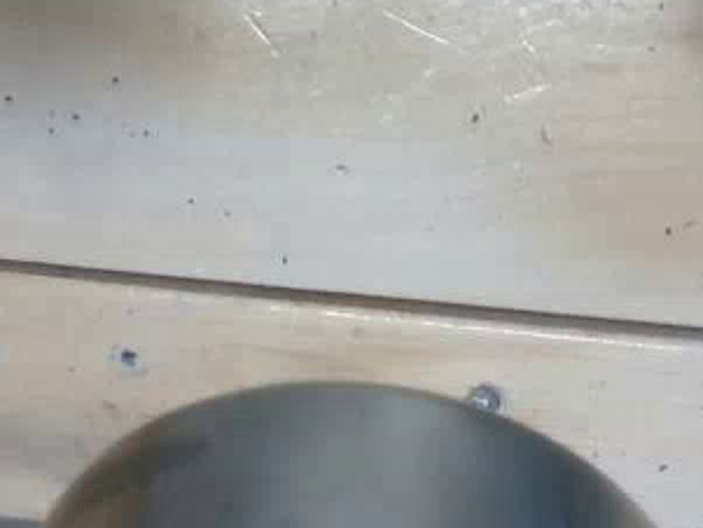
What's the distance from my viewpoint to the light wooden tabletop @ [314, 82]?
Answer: 8.6 in
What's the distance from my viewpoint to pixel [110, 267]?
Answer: 10.0 in
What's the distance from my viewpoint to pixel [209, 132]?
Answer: 9.1 in
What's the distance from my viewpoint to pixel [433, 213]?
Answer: 8.7 in
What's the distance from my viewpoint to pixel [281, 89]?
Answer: 8.7 in
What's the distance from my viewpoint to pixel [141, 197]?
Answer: 9.6 in
